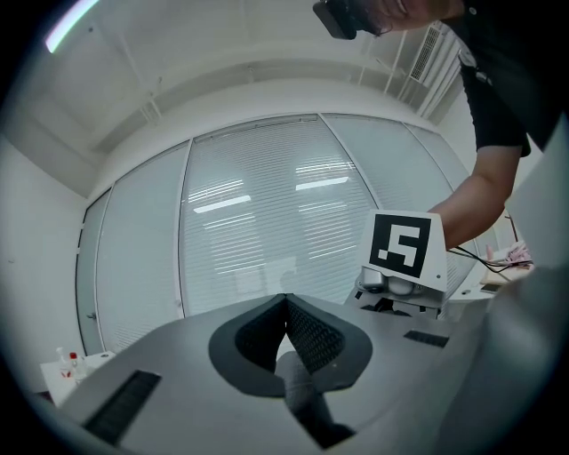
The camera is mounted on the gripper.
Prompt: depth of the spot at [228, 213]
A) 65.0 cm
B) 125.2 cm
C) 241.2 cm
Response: A)

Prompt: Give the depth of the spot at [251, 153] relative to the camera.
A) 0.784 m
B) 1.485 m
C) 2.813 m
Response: A)

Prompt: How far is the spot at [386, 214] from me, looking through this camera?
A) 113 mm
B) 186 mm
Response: A)

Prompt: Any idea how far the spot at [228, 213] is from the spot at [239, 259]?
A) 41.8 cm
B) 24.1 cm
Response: B)

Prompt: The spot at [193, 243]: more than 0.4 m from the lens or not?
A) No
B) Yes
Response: B)

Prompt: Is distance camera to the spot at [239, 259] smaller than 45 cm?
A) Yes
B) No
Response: B)

